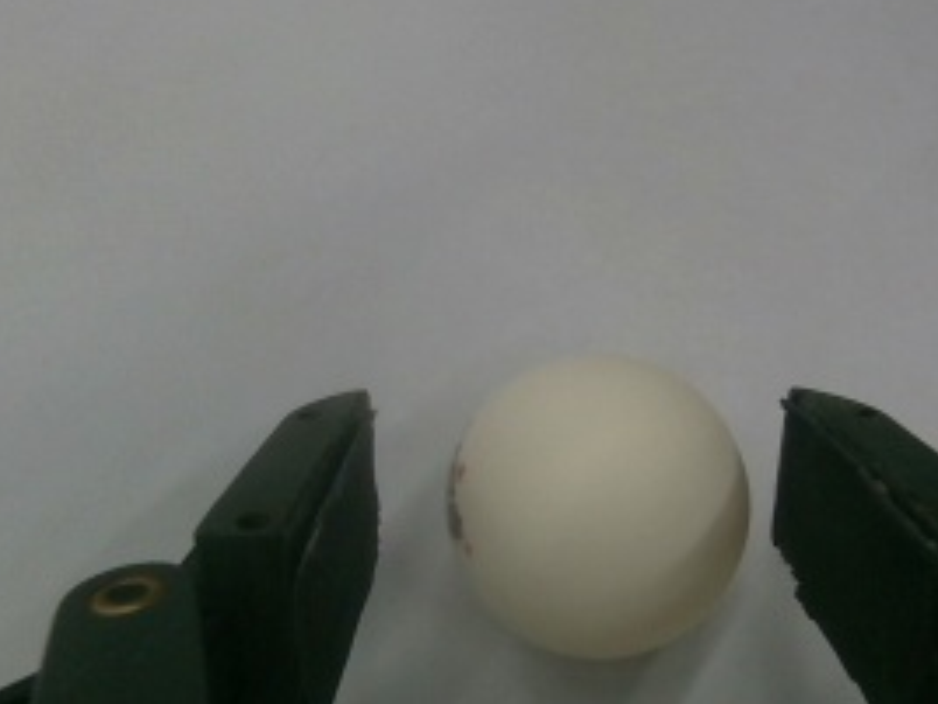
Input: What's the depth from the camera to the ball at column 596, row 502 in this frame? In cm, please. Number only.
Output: 8.7
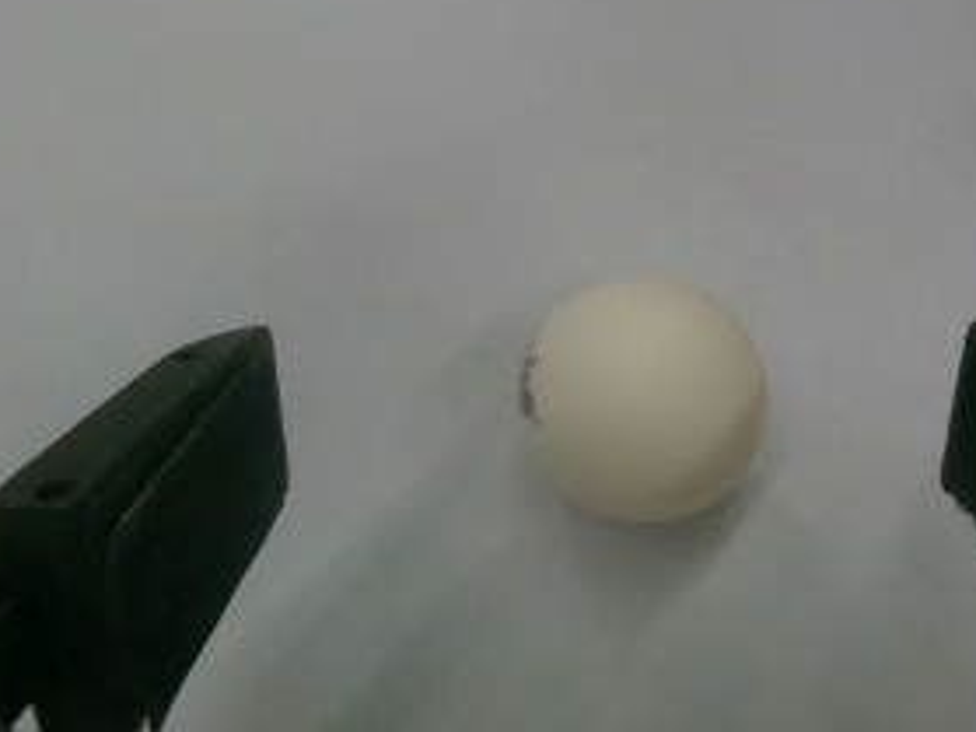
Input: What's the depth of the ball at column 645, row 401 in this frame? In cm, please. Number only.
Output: 11.0
